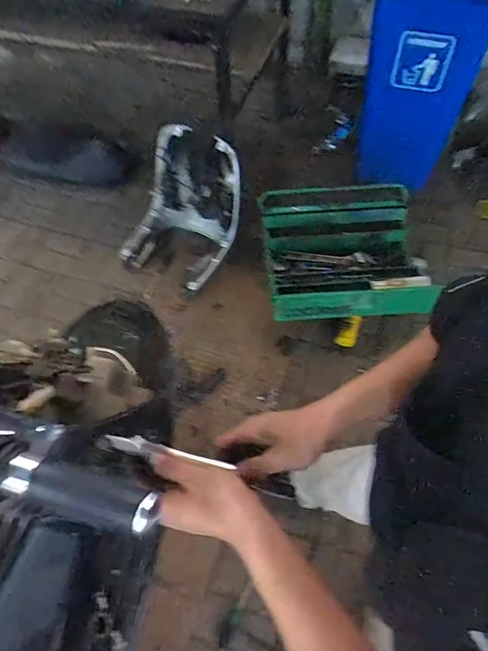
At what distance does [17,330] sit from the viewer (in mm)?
1753

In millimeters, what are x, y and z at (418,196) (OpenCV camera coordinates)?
(705, -520, 1747)

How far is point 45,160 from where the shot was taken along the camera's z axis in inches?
80.56

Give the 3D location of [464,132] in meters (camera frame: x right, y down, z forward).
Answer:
(0.939, -0.822, 1.834)

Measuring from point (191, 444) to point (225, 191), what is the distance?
3.096 ft

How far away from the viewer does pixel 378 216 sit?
165.4 centimetres

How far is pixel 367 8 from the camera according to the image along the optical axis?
140.8 cm

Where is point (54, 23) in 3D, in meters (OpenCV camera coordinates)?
(-0.673, -1.072, 1.535)

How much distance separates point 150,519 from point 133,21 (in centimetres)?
149.0

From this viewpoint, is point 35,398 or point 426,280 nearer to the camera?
point 35,398

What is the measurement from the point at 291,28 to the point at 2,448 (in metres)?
1.81

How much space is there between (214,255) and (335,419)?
1359 mm

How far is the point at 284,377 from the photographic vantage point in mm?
1559

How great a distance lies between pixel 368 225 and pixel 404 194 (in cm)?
21.8

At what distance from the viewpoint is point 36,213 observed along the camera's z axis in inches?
81.32

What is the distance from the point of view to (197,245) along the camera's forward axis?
1800 millimetres

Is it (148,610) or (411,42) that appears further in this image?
(411,42)

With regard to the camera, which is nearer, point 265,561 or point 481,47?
point 265,561

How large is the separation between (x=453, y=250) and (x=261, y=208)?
2.597 feet

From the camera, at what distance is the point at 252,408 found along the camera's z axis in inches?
56.20

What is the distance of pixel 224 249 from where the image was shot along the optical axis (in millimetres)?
1690

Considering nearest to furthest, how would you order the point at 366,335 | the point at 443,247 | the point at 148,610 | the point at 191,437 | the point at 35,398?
1. the point at 35,398
2. the point at 148,610
3. the point at 191,437
4. the point at 366,335
5. the point at 443,247

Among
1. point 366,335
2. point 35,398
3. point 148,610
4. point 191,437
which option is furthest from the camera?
point 366,335
